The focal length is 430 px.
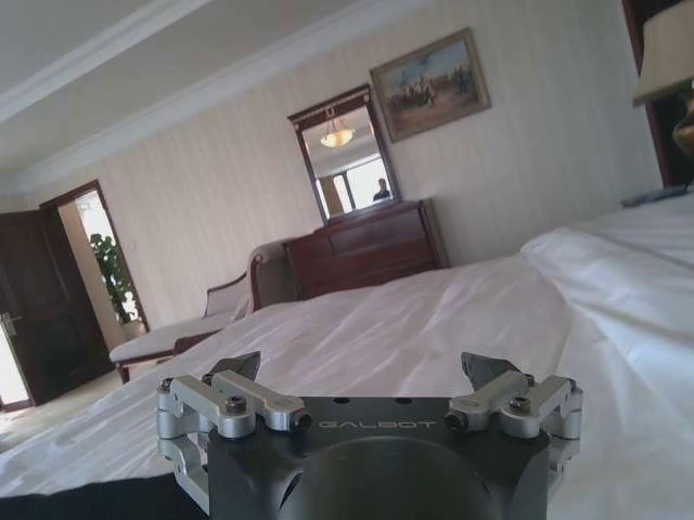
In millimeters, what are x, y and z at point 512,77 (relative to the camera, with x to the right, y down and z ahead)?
(1212, -1328, 3019)

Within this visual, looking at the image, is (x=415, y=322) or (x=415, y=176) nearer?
(x=415, y=322)

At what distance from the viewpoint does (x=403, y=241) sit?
3.011m

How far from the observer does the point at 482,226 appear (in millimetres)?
3263

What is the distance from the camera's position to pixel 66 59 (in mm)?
2944

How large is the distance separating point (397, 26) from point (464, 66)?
0.602m

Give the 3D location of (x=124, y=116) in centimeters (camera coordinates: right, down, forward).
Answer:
(-203.4, -136.8, 393.1)

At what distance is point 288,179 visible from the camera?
369.3 cm

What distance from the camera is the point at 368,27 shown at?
326.2cm

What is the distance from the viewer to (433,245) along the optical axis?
2.962 metres

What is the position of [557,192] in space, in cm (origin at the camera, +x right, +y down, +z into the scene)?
(155.2, -51.1, 305.3)

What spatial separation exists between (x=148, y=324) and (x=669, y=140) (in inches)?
185.43

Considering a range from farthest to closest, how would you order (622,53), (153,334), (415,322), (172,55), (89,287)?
(89,287), (153,334), (172,55), (622,53), (415,322)

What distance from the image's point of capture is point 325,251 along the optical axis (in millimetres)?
3214

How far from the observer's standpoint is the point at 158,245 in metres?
4.243

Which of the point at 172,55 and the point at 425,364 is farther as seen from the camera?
the point at 172,55

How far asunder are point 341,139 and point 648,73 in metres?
2.142

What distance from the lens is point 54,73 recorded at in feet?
9.974

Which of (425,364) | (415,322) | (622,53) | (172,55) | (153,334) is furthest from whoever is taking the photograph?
(153,334)

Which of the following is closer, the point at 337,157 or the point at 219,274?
the point at 337,157

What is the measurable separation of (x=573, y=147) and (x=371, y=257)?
1615mm

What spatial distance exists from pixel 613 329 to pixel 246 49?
3531 mm

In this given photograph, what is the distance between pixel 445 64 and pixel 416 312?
8.829 ft
